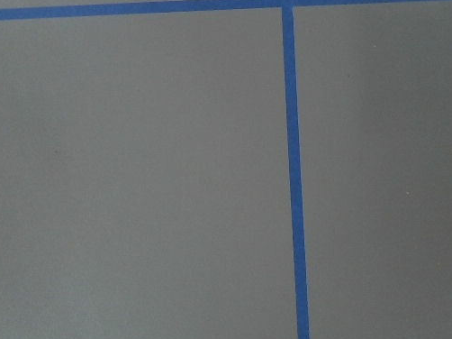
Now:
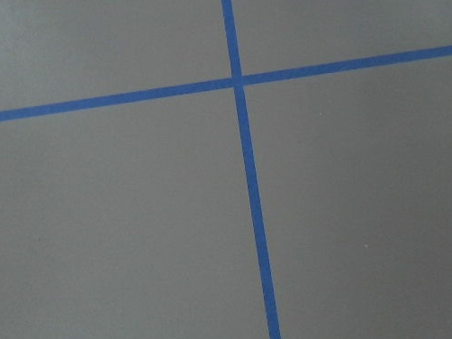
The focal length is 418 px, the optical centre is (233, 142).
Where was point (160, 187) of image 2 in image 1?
[191, 110]
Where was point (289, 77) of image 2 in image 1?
[344, 2]
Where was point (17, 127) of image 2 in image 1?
[37, 28]
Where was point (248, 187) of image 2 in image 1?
[287, 118]
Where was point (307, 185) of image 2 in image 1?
[352, 122]
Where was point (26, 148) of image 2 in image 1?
[46, 52]
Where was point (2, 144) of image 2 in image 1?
[19, 45]
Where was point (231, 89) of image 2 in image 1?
[279, 9]
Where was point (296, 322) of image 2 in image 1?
[325, 265]
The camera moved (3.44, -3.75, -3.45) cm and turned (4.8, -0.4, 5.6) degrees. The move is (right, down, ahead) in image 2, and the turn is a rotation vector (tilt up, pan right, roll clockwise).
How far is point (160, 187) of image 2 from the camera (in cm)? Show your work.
In image 1: (191, 110)
Lens distortion: small
Without the rotation = (191, 110) rotated by (-4.8, 0.4, -5.6) degrees = (193, 149)
Shift in y = 149 − 187 = -38 px
Pixels from centre = 149 − 142 = 7 px
Depth = (focal length × move down − pixels from centre × move ahead) / shift = (418 × (-3.75) − 7 × (-3.45)) / (-38) = (-1567.5 − (-24.15)) / (-38) = -1543.35 / (-38) = 40.6 cm
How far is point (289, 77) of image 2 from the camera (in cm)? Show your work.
In image 1: (344, 2)
Lens distortion: small
Without the rotation = (344, 2) rotated by (-4.8, 0.4, -5.6) degrees = (332, 30)
Shift in y = 30 − 77 = -47 px
Pixels from centre = 30 − 142 = -112 px
Depth = (focal length × move down − pixels from centre × move ahead) / shift = (418 × (-3.75) − (-112) × (-3.45)) / (-47) = (-1567.5 − 386.4) / (-47) = -1953.9 / (-47) = 41.6 cm
